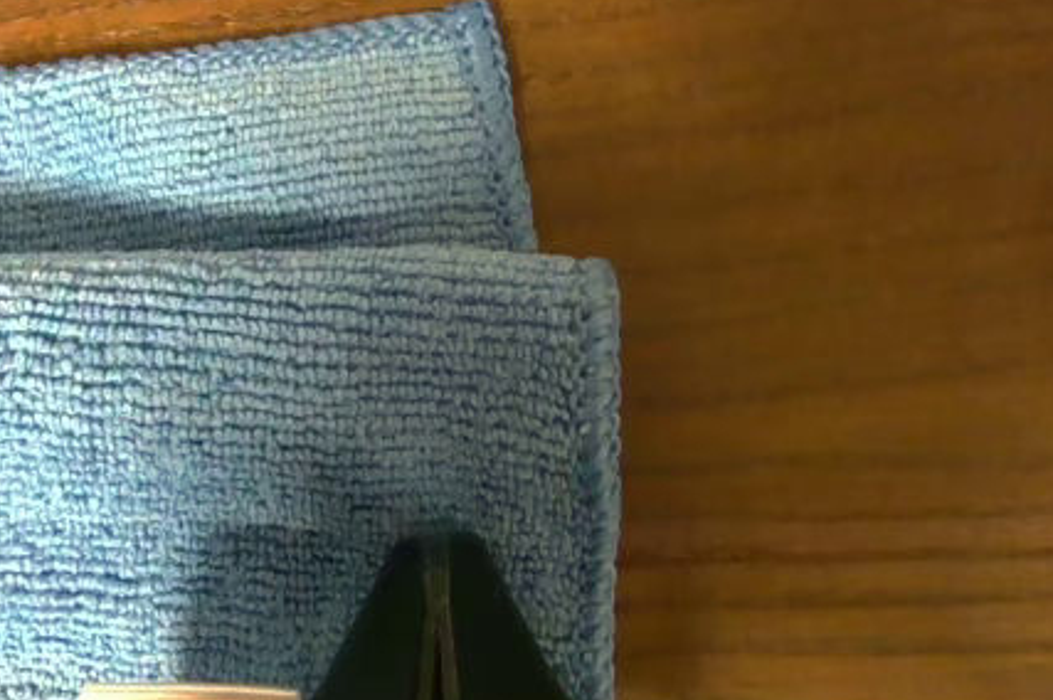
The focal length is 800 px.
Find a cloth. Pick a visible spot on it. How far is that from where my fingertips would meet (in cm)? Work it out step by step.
Where the fingertips would meet: pixel (424, 598), depth ~ 9.5 cm
Cloth: pixel (119, 336), depth ~ 9.4 cm
Ahead = object depth - fingertip depth = 9.4 - 9.5 = -0.1 cm
Right of the fingertips ~ -3.6 cm
Down from the fingertips ~ -3.1 cm
Total distance = sqrt(ahead**2 + right**2 + down**2) = sqrt((-0.1)**2 + (-3.6)**2 + (-3.1)**2) = 4.8 cm
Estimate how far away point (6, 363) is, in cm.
9.6
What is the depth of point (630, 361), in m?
0.10
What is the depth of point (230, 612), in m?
0.10
